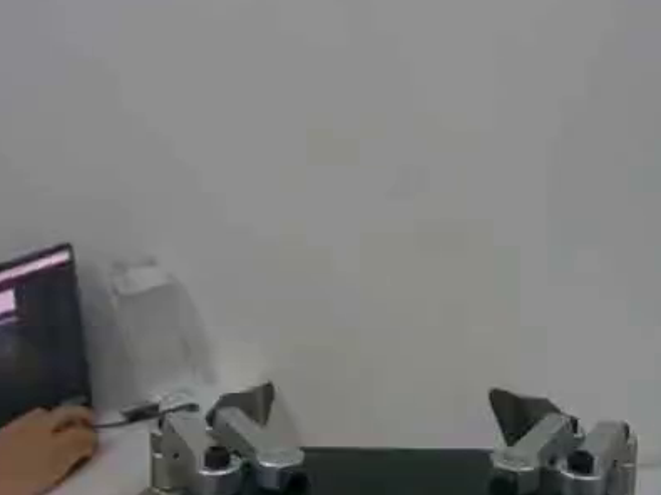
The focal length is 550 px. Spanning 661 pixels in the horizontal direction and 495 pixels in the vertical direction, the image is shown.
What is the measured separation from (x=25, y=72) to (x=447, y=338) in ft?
2.47

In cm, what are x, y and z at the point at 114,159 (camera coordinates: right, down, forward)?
(-32.0, -13.1, 83.9)

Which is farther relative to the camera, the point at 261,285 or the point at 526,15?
the point at 261,285

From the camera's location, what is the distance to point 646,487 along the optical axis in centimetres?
58.5

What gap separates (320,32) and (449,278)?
351 millimetres

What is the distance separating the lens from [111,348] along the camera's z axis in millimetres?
878

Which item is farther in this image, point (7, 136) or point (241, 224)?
point (7, 136)

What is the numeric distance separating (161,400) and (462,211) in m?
0.49

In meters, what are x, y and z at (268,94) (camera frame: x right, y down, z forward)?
(-0.081, -0.203, 0.741)

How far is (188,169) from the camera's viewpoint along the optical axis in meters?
0.80

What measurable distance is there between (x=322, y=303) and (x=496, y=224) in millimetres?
252

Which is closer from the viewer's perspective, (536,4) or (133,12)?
(536,4)

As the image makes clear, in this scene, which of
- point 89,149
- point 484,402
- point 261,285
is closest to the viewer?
point 484,402

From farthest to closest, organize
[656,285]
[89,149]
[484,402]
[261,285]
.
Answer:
[89,149]
[261,285]
[484,402]
[656,285]

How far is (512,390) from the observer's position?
67.2 centimetres

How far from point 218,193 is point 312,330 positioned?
0.23 meters

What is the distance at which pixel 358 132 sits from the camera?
70.4 cm

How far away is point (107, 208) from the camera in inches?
33.60

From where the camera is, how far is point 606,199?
0.61m

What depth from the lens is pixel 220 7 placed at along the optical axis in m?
0.75

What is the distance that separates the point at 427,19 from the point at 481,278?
0.32m

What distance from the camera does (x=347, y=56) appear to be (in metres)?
0.70

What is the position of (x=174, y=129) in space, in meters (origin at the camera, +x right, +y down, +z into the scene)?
(-0.220, -0.167, 0.798)
